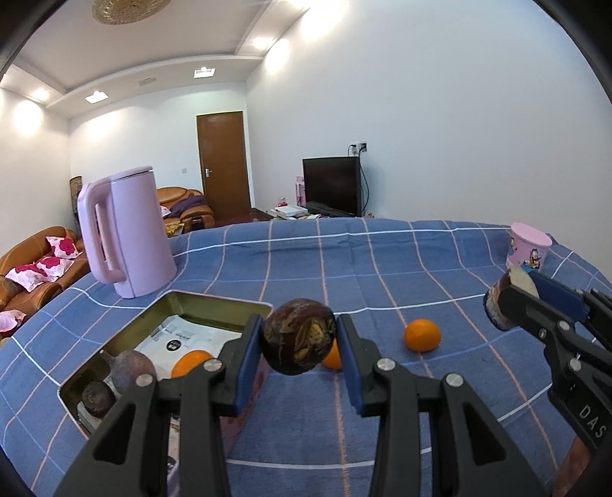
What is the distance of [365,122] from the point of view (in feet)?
4.789

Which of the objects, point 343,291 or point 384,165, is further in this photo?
point 384,165

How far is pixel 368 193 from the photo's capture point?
162.7 cm

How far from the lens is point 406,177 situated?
4.309 ft

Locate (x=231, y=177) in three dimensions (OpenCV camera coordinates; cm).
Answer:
(-126.1, -156.7, 406.7)

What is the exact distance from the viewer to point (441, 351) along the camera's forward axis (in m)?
0.198

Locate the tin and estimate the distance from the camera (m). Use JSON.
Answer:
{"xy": [214, 302], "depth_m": 0.246}

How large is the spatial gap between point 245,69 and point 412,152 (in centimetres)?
353.9

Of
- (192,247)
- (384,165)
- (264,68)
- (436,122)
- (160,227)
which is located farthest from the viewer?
(264,68)

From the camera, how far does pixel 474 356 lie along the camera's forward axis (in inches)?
7.00

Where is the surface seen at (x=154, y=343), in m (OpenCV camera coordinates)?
(-0.171, 0.097, 0.226)

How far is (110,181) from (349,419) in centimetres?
42.9

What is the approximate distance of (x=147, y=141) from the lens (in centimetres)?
305.5

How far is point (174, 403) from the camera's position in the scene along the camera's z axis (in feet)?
0.203

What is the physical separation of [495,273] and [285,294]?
0.384m

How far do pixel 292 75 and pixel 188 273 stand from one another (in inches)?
108.22

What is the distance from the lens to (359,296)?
306mm

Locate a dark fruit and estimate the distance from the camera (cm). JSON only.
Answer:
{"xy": [298, 337], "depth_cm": 9.9}

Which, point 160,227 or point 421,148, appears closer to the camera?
point 160,227
